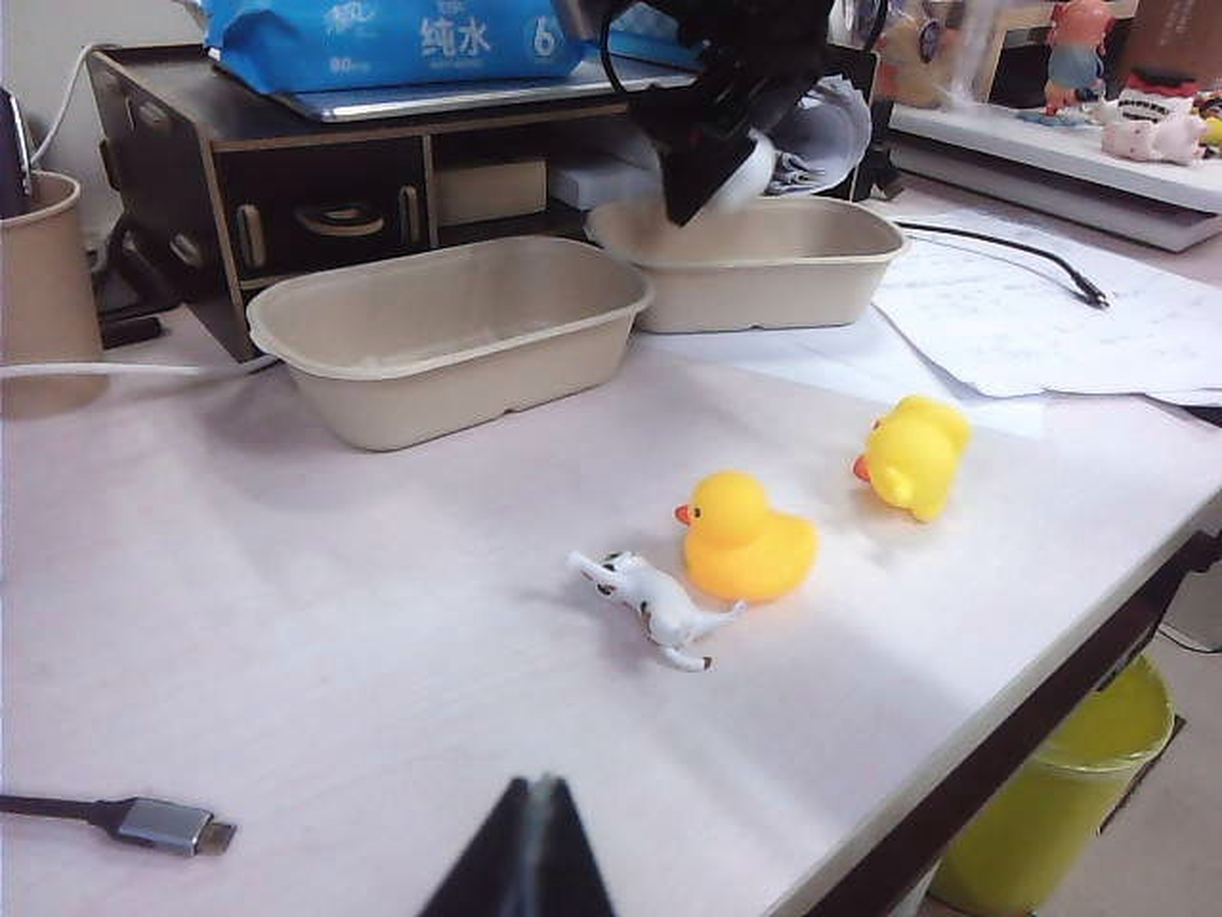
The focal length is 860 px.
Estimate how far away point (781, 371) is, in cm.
46.8
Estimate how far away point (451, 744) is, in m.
0.258
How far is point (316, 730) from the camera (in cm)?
26.0
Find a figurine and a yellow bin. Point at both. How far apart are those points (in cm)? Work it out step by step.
Figurine: at (913, 447), depth ≈ 34.8 cm
Yellow bin: at (1007, 860), depth ≈ 92.3 cm
Offset across the image ≈ 51.6 cm
Depth offset = 92.3 − 34.8 = 57.5 cm
Total distance = √(offset across the image² + depth offset²) = √(51.6² + 57.5²) = 77.3 cm
